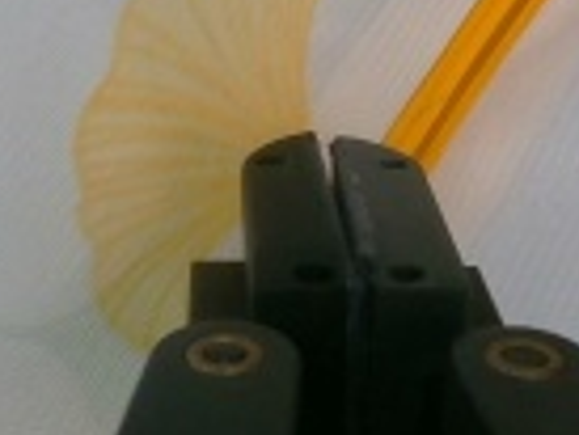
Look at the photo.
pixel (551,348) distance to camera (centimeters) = 7.5
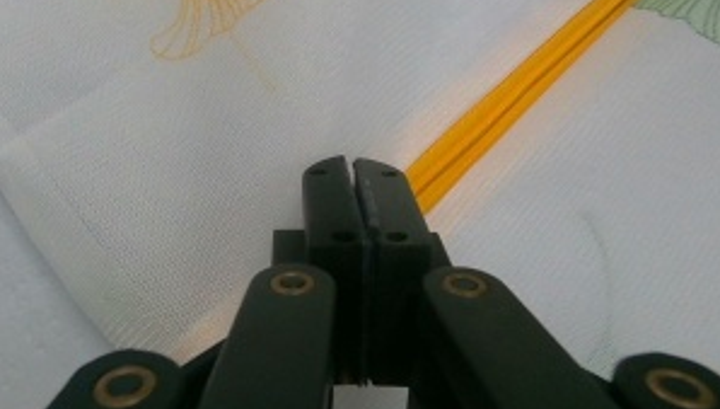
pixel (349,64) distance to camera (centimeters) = 13.7
